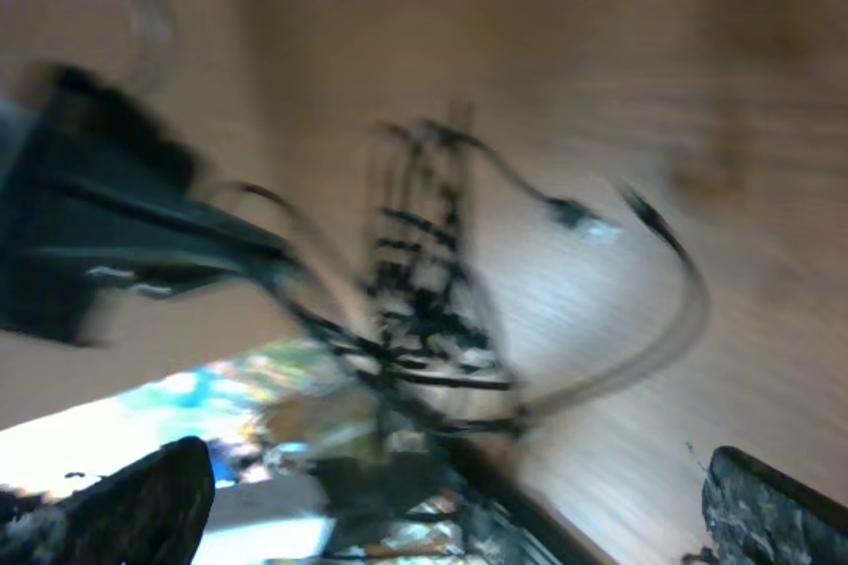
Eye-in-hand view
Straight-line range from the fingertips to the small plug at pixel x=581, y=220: twenty-four centimetres.
